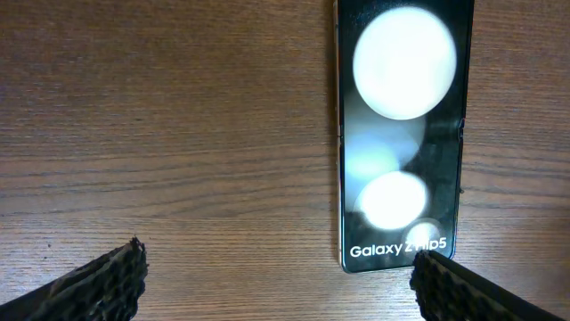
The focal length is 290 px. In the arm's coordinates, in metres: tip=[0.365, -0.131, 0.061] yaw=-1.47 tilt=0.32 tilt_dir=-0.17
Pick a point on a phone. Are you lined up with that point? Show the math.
Phone: pixel (403, 39)
Going straight down, the gripper lands at: (272, 202)
Offset right in the picture ≈ 0.066 m
Offset up in the picture ≈ 0.088 m
Picture right, in the arm's axes = (cos(yaw), sin(yaw)) = (cos(-1.47), sin(-1.47)) = (0.101, -0.995)
Picture up, in the arm's axes = (-sin(yaw), cos(yaw)) = (0.995, 0.101)
Move = offset right × picture right + offset up × picture up = 0.066 × (0.101, -0.995) + 0.088 × (0.995, 0.101) = (0.094, -0.057) m
Goal = tip + move = (0.365, -0.131) + (0.094, -0.057) = (0.459, -0.188) m
Length of the move = √(0.094² + (-0.057)²) = 0.110 m
Lined up (within 0.02 m)? 0.110 ≥ 0.02, so no
